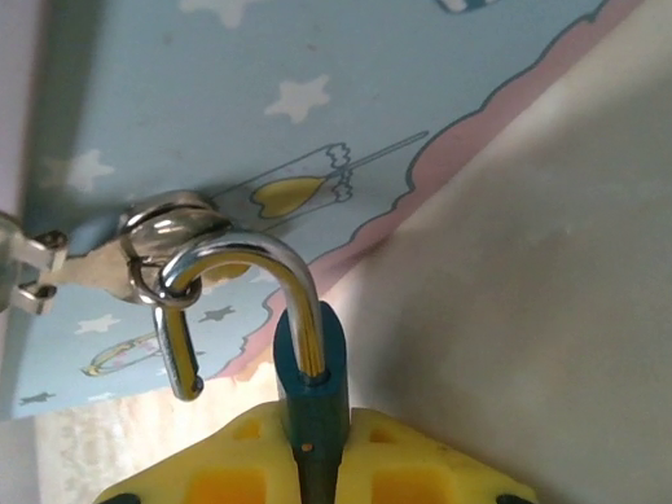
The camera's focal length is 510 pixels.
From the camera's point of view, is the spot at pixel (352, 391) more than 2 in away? yes
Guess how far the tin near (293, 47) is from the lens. I'd say 0.049 m.
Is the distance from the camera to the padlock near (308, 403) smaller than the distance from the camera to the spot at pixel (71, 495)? yes
